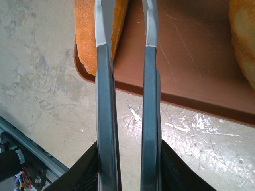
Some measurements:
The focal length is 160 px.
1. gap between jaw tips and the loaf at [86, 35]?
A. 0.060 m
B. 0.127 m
B
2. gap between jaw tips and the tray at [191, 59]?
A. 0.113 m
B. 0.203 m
A
